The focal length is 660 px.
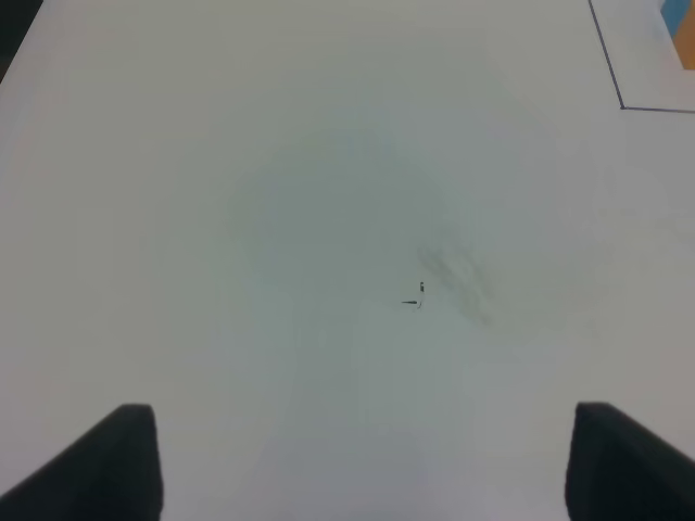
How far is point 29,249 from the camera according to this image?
1.378ft

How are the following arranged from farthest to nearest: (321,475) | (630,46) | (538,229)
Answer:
(630,46)
(538,229)
(321,475)

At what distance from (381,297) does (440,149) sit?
0.14m

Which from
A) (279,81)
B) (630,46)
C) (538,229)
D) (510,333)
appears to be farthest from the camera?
(630,46)

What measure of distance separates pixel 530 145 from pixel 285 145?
18.2cm

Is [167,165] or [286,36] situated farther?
[286,36]

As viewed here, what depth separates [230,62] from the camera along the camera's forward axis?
1.712ft

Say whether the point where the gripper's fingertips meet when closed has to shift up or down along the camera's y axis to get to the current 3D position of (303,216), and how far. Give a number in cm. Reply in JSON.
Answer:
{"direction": "up", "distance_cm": 6.3}

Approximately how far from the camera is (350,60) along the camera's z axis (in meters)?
0.53

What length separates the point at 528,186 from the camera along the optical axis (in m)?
0.47

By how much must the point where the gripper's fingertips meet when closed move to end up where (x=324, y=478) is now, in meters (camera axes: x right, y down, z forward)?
(-0.019, 0.084, 0.230)

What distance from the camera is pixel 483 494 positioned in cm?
35.4

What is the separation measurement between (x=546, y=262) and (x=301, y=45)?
265mm

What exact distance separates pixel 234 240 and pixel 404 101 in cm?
17.9

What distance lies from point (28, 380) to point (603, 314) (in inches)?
13.55

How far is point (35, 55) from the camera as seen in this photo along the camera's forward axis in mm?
513

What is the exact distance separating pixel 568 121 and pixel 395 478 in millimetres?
306

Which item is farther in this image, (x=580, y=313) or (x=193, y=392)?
(x=580, y=313)

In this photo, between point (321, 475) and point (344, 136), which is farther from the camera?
point (344, 136)

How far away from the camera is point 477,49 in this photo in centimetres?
54.6

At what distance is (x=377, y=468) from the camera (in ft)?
1.18

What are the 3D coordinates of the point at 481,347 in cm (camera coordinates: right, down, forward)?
(7.8, 5.0, 40.0)

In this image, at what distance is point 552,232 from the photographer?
450mm

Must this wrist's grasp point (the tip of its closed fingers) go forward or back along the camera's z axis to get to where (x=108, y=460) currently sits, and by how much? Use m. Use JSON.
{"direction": "back", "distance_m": 0.021}

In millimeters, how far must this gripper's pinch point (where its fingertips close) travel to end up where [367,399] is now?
259

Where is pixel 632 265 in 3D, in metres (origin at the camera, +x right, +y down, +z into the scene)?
(0.184, 0.000, 0.439)

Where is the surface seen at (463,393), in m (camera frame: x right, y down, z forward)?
(0.064, 0.075, 0.384)
